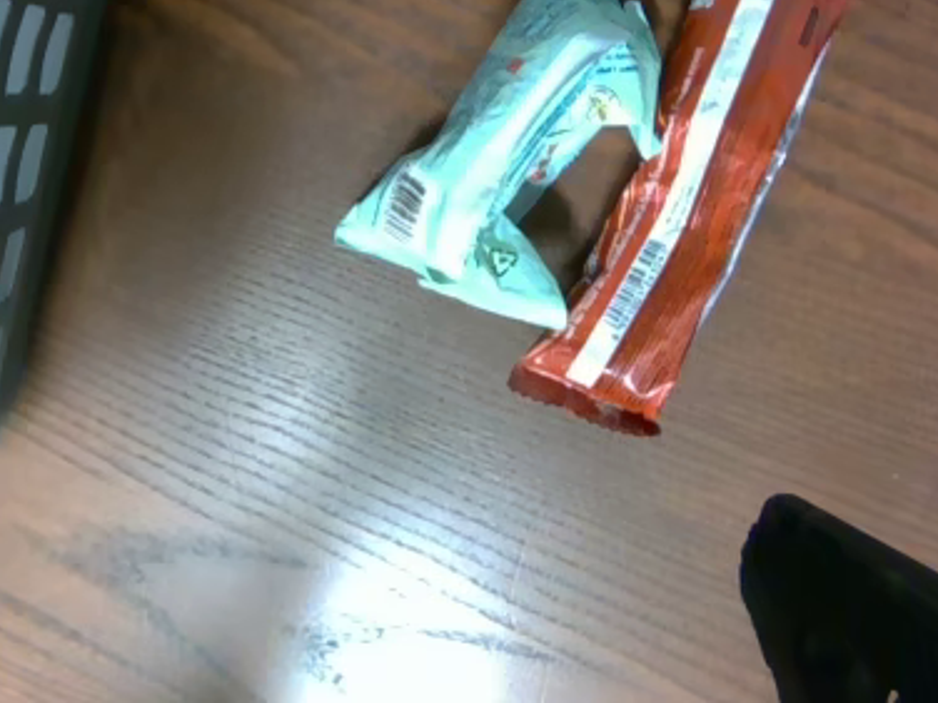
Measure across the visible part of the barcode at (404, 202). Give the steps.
Physical size ≈ 2.1 cm
Edge pixels: (396, 238), (411, 178)
Apparent size = √((411 - 396)² + (238 - 178)²) = 62 px
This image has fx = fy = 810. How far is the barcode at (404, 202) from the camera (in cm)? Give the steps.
Depth = focal length · physical size / apparent size = 810 · 2.1 / 62 = 27.4 cm
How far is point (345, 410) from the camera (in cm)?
31.3
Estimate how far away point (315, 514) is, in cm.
32.1
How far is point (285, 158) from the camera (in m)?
0.302
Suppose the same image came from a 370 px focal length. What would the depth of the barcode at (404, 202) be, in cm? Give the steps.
Depth = focal length · physical size / apparent size = 370 · 2.1 / 62 = 12.5 cm
